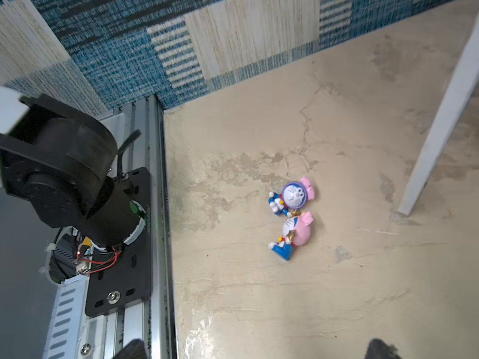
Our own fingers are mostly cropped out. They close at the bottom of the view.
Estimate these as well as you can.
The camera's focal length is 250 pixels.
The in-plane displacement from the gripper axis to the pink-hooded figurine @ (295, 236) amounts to 0.041 meters right and 0.038 meters down.
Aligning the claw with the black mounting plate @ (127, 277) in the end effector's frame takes 0.141 meters left and 0.094 meters down.
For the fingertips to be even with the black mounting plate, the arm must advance 0.157 meters.
